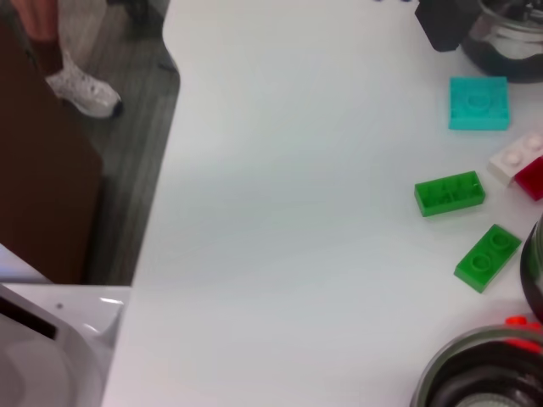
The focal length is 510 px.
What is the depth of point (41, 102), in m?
0.996
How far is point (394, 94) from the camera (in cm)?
31.8
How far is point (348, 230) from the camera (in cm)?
27.9
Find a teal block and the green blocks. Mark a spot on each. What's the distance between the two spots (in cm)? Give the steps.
Teal block: at (480, 102), depth ~ 29.3 cm
Green blocks: at (450, 194), depth ~ 27.0 cm
Offset across the image ~ 5.8 cm
Depth offset = 29.3 - 27.0 = 2.3 cm
Distance = sqrt(offset across the image**2 + depth offset**2) = sqrt(5.8**2 + 2.3**2) = 6.2 cm
